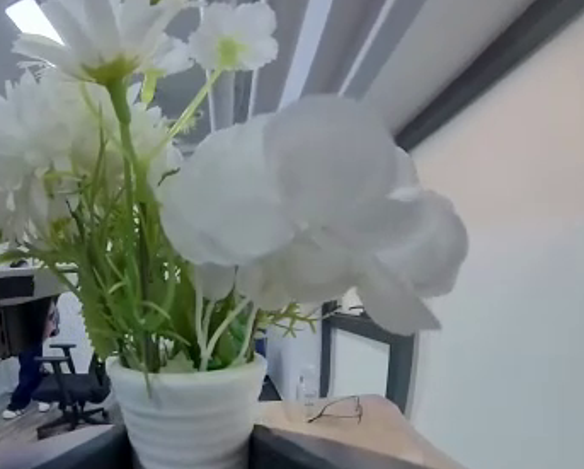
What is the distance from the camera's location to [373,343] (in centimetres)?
141.3

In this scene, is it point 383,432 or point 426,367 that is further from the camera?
point 426,367

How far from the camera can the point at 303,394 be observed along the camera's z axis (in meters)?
0.68

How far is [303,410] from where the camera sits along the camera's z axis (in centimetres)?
67.9

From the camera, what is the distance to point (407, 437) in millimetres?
546

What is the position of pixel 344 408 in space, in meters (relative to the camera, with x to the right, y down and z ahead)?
(0.194, 0.502, 0.698)

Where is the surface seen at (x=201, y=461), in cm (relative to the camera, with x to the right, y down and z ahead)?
(-2.3, 7.1, 5.8)

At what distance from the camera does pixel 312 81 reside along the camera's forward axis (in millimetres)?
1165

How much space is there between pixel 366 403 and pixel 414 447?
0.25m

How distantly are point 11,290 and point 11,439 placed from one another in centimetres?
228.3

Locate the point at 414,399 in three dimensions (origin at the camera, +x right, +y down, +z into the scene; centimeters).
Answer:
(61.8, 69.9, 106.5)

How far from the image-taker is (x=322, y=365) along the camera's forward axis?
1.88 meters

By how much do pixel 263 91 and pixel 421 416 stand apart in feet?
5.13

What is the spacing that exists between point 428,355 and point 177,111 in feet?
10.39

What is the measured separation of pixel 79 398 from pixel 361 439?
1.76 metres

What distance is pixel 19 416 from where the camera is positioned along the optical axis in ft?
3.22

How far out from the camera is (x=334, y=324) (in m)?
1.87

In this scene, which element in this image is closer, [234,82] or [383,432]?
[383,432]

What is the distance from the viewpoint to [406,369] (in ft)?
3.58

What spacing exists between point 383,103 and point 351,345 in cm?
135.0
